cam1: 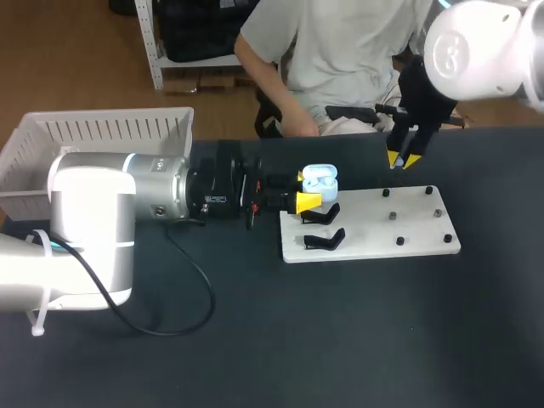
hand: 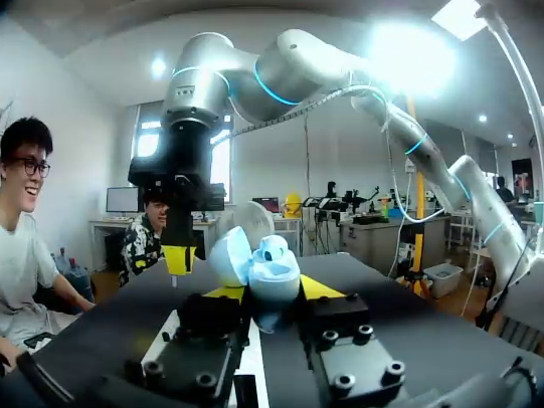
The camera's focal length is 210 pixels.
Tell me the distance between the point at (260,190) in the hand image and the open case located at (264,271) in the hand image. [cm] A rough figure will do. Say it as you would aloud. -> two hundred seventy-three centimetres
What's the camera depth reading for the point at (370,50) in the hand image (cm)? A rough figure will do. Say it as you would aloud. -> one hundred seventy-six centimetres
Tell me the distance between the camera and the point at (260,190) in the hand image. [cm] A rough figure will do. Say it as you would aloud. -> two hundred eighty-one centimetres
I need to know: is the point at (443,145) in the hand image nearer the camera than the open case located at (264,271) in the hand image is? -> no
